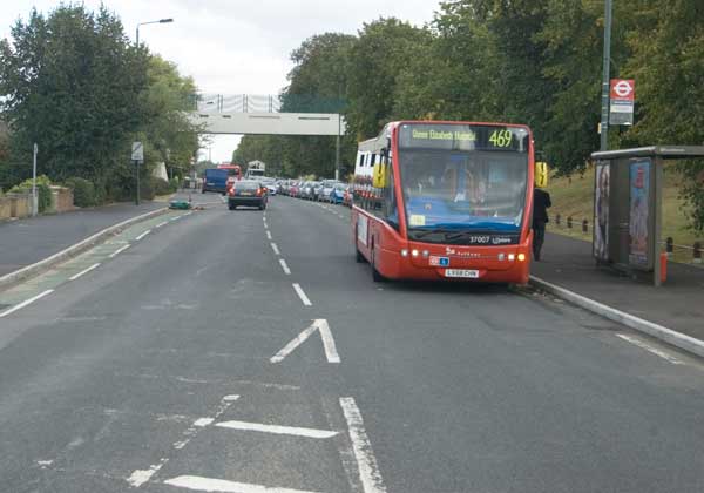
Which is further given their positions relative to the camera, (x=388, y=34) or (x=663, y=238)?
(x=388, y=34)

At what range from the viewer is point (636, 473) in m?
6.26

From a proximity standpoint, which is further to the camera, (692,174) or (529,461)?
(692,174)

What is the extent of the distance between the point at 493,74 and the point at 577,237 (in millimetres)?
17082

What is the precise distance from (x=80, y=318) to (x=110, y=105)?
34034 millimetres

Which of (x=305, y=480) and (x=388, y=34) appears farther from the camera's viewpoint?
(x=388, y=34)

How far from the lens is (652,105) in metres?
22.2

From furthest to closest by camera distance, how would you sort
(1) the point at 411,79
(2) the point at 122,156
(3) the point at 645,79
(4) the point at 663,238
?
(1) the point at 411,79 → (2) the point at 122,156 → (4) the point at 663,238 → (3) the point at 645,79

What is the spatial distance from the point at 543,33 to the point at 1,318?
2135 centimetres

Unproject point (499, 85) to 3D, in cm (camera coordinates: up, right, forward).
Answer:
(654, 597, 4038)

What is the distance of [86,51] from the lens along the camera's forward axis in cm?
4612

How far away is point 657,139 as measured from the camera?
2184 centimetres

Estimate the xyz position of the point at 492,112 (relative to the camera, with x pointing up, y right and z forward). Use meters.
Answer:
(6.56, 6.85, 48.66)

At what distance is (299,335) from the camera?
12.0 metres

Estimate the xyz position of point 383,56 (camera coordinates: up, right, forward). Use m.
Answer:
(14.55, 2.39, 76.50)

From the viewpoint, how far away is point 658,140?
2175 centimetres

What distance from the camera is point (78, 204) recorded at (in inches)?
1781

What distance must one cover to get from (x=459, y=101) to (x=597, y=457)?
44.8 m

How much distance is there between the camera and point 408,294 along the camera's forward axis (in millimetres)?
16875

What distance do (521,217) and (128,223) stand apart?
71.3 ft

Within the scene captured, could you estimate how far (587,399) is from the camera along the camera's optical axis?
8.59 m

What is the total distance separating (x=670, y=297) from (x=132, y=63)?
117ft

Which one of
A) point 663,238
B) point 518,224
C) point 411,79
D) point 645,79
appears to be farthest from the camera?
point 411,79
